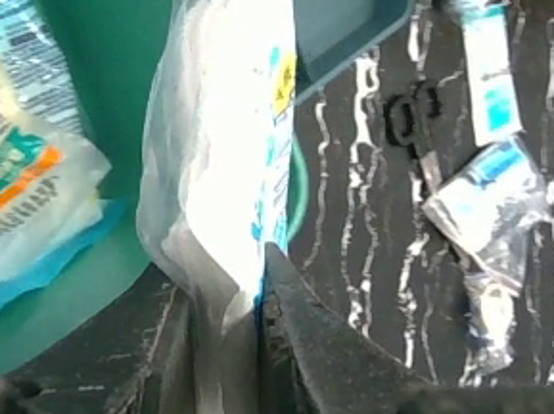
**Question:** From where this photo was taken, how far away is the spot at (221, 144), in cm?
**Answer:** The spot at (221, 144) sits about 11.3 cm away.

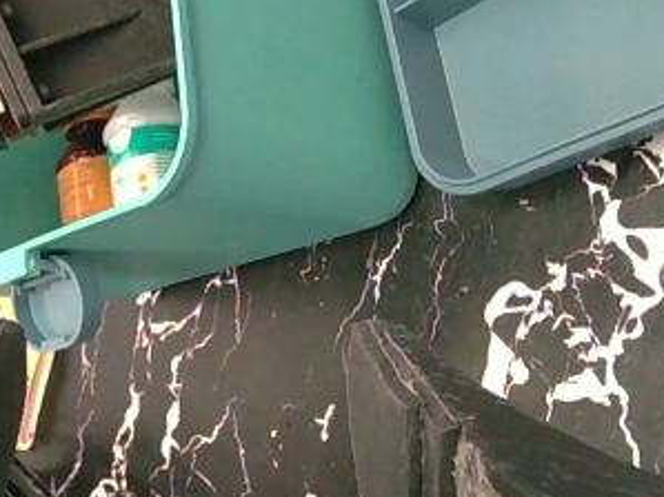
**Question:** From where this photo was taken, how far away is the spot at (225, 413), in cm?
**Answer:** The spot at (225, 413) sits about 41.0 cm away.

